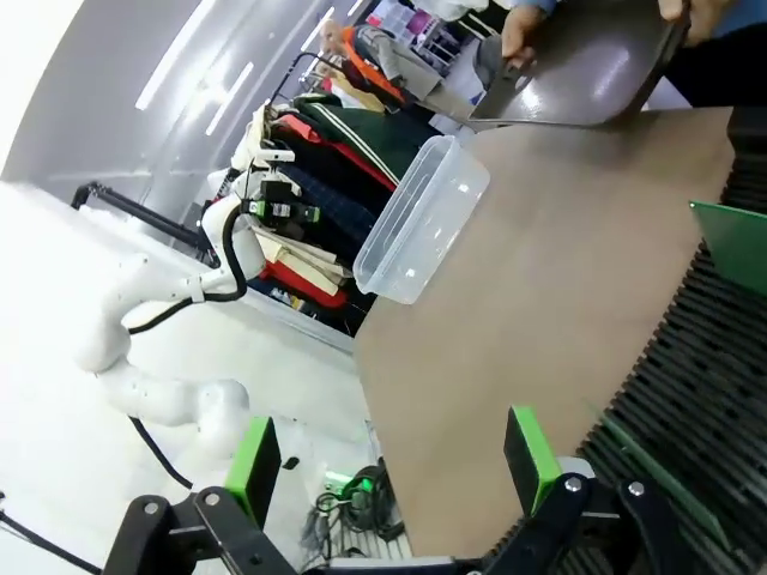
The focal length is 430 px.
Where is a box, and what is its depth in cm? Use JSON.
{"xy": [426, 221], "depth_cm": 73.3}
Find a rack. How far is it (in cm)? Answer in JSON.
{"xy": [707, 397], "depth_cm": 22.4}
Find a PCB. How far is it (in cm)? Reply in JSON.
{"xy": [731, 246], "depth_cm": 21.1}
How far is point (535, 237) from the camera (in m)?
0.545
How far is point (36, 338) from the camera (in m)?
1.713
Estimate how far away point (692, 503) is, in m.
0.192
